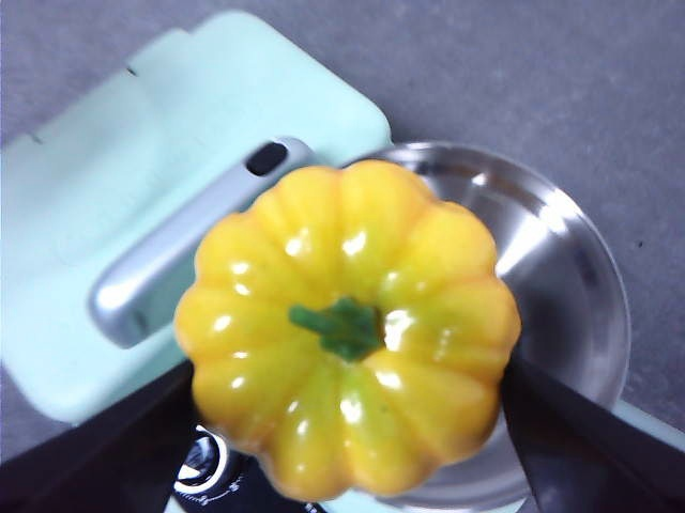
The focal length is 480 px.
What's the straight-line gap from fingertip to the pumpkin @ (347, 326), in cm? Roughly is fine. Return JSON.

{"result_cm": 3}

